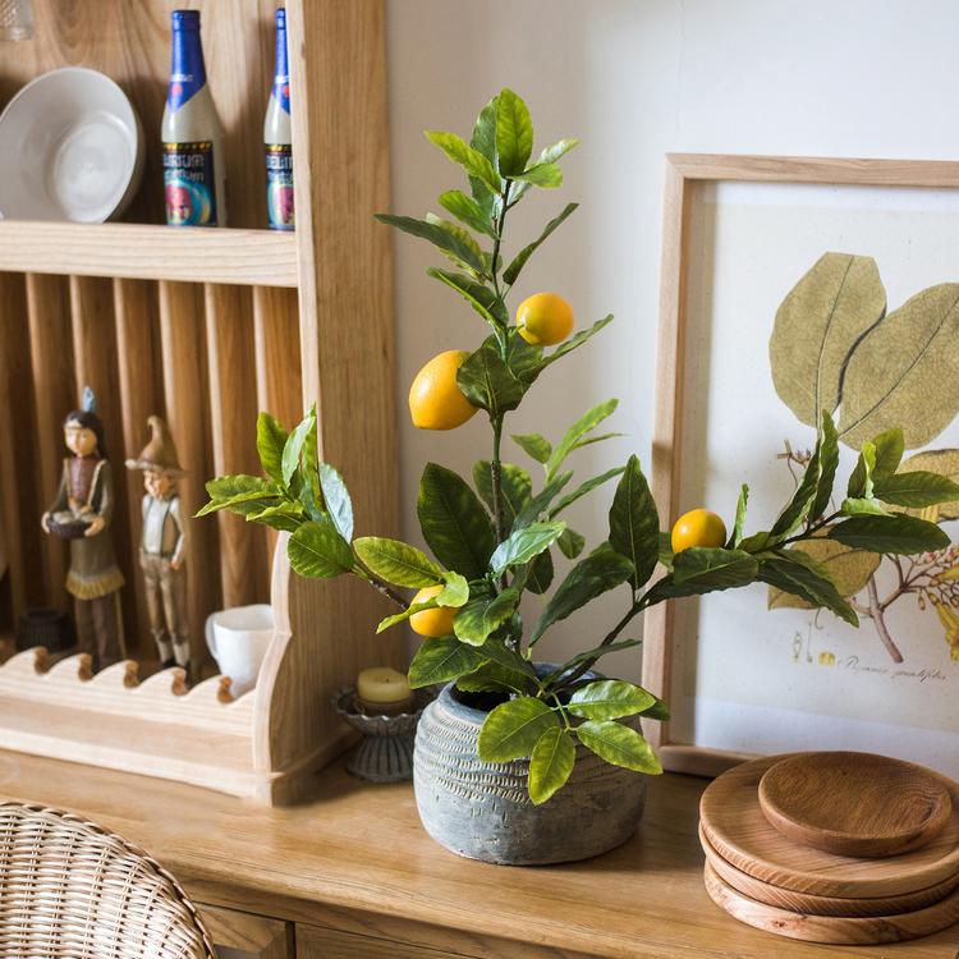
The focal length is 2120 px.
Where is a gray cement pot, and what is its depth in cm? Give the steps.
Position in the image: (505, 802)
Opposite edges: (413, 764), (631, 833)
Span in pixels = sqrt((631 - 413)**2 + (833 - 764)**2) = 229 px
Real span ~ 21.7 cm
Distance from the camera = focal length * real span / span in pixels = 2120 * 21.7 / 229 = 200.9 cm
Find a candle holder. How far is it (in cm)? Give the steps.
Position in the image: (381, 737)
Opposite edges: (354, 687), (390, 781)
Span in pixels = sqrt((390 - 354)**2 + (781 - 687)**2) = 101 px
Real span ~ 10.5 cm
Distance from the camera = focal length * real span / span in pixels = 2120 * 10.5 / 101 = 220.4 cm
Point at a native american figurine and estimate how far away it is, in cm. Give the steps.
Position in the image: (88, 535)
Opposite edges: (83, 389), (101, 668)
Span in pixels = sqrt((101 - 83)**2 + (668 - 389)**2) = 280 px
Real span ~ 31.2 cm
Distance from the camera = focal length * real span / span in pixels = 2120 * 31.2 / 280 = 236.2 cm
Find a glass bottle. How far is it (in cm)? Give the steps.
Position in the image: (192, 136)
Opposite edges: (184, 10), (197, 225)
Span in pixels = sqrt((197 - 184)**2 + (225 - 10)**2) = 215 px
Real span ~ 22.4 cm
Distance from the camera = focal length * real span / span in pixels = 2120 * 22.4 / 215 = 220.9 cm
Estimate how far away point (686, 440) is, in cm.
215.0
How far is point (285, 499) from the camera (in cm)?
201.8
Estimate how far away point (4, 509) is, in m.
2.48
